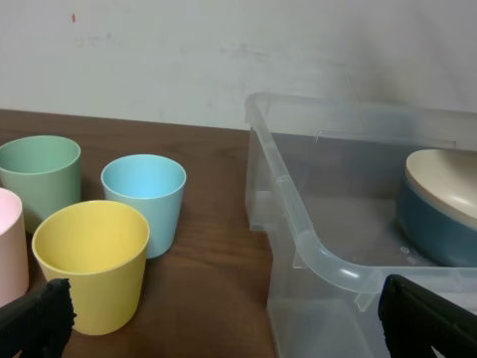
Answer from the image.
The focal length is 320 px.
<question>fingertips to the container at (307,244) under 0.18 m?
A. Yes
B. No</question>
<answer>A</answer>
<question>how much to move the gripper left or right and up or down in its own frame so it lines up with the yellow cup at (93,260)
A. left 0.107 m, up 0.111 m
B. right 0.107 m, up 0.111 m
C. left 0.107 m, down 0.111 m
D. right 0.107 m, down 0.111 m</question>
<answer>C</answer>
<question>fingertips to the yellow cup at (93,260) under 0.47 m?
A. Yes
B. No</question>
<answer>A</answer>
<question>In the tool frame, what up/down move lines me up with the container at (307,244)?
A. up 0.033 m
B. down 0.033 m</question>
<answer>B</answer>
